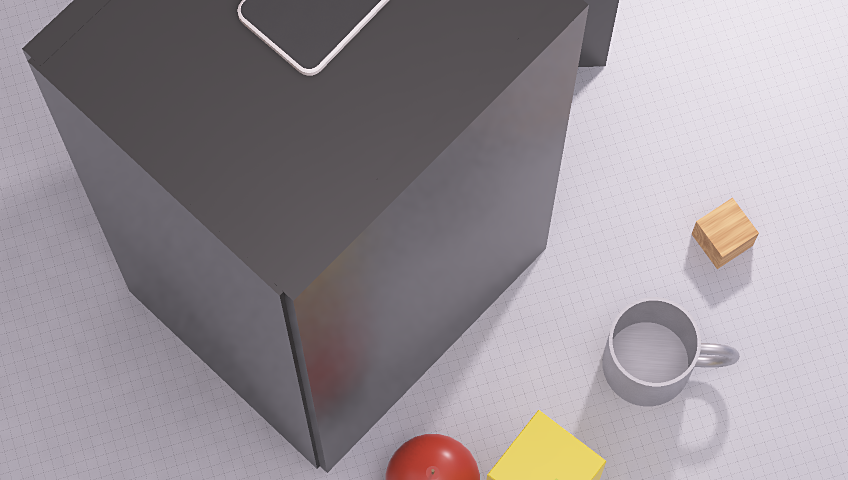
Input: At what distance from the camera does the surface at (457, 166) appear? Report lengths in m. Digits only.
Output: 1.61
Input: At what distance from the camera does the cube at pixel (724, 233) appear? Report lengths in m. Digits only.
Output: 2.08
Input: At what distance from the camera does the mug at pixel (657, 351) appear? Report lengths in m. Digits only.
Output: 2.09
